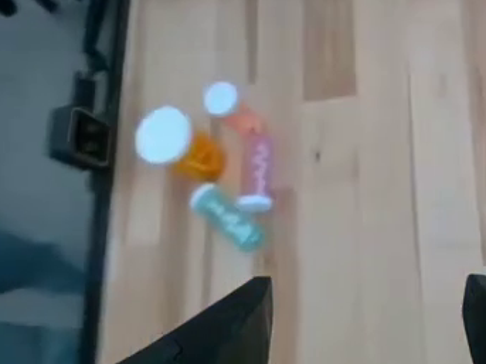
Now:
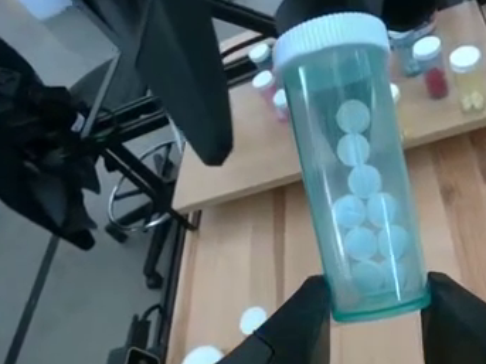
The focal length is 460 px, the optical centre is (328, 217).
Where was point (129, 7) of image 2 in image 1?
moved
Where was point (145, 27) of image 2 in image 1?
moved
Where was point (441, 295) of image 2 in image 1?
on the gripper
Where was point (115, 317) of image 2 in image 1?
[54, 98]
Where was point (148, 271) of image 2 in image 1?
[87, 49]
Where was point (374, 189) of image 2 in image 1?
out of view
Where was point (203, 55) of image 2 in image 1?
moved
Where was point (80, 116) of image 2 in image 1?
out of view
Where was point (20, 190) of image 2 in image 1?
out of view
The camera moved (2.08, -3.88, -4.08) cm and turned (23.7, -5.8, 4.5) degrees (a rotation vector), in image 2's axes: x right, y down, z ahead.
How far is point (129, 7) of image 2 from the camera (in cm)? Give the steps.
In image 1: it moved, so can't triangulate
Estimated depth ≈ 11.3 cm
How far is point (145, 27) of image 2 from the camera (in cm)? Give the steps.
In image 1: it moved, so can't triangulate
Estimated depth ≈ 10.4 cm
